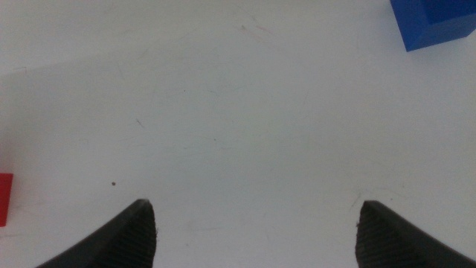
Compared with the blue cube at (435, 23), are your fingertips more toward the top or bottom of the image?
Bottom
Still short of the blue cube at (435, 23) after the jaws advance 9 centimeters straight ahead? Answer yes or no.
Yes
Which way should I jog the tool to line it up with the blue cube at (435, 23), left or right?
Right
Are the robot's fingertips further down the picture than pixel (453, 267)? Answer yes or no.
No
